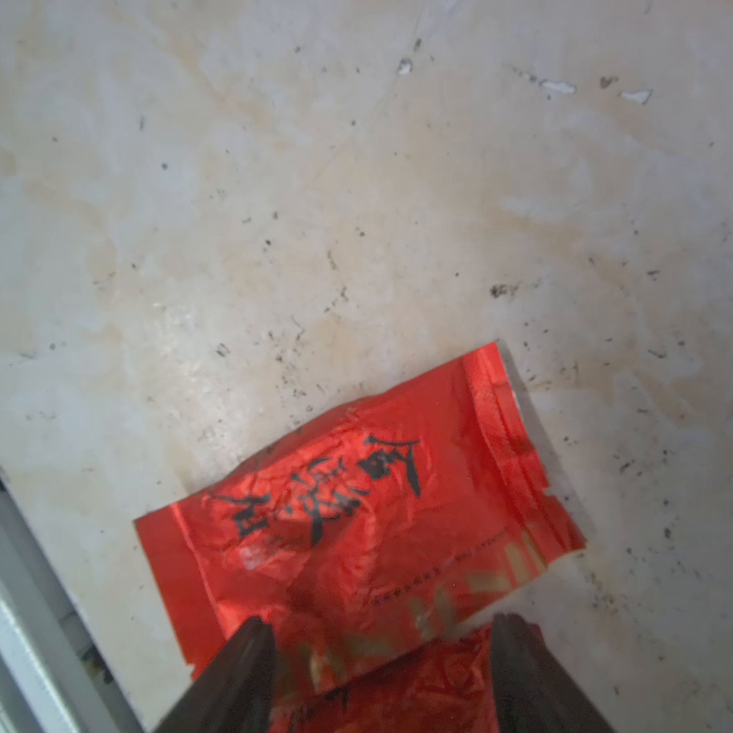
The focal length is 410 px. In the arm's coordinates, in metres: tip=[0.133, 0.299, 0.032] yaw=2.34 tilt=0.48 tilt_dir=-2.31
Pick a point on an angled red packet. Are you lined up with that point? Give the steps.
Angled red packet: pixel (387, 520)
Going straight down, the gripper lands at: (387, 624)
Gap right in the picture ≈ -0.001 m
Gap up in the picture ≈ 0.022 m
Picture right, in the arm's axes = (cos(yaw), sin(yaw)) = (cos(2.34), sin(2.34)) = (-0.696, 0.718)
Picture up, in the arm's axes = (-sin(yaw), cos(yaw)) = (-0.718, -0.696)
Move = gap right × picture right + gap up × picture up = -0.001 × (-0.696, 0.718) + 0.022 × (-0.718, -0.696) = (-0.015, -0.016) m
Goal = tip + move = (0.133, 0.299) + (-0.015, -0.016) = (0.118, 0.283) m
Length of the move = √((-0.015)² + (-0.016)²) = 0.022 m
Lined up (within 0.02 m)? 0.022 ≥ 0.02, so no
